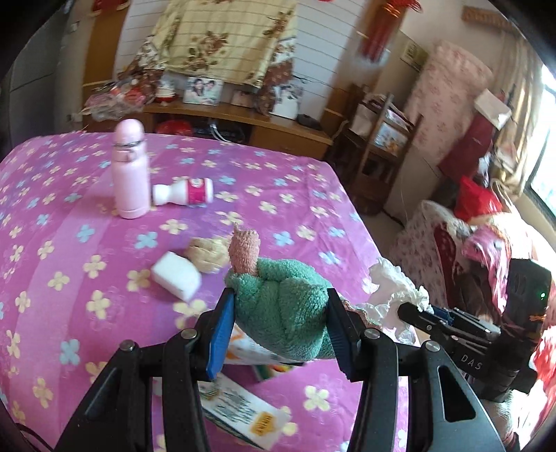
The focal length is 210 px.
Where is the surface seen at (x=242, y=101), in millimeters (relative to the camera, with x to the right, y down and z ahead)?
(-263, -1018, 1325)

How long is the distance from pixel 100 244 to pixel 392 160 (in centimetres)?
167.4

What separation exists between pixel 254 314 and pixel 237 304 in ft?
0.037

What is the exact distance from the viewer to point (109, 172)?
0.380m

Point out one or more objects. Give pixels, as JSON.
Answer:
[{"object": "tablecloth", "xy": [87, 243]}]

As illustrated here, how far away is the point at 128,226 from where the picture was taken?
299 mm

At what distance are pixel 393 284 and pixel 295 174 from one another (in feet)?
1.637

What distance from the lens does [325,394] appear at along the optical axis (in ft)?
0.690

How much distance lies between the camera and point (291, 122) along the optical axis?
1402mm

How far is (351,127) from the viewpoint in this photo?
1.412 meters

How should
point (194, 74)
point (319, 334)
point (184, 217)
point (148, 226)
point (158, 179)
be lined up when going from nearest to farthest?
point (319, 334)
point (148, 226)
point (184, 217)
point (158, 179)
point (194, 74)

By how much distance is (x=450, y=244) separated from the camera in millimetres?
656

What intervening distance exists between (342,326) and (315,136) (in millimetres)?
1470

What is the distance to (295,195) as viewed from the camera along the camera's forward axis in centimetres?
52.2

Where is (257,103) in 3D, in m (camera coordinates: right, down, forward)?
(-0.135, -0.917, 1.230)

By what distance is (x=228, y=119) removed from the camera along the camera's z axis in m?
1.172

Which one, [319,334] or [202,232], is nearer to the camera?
[319,334]

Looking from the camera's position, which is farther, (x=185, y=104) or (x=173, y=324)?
(x=185, y=104)
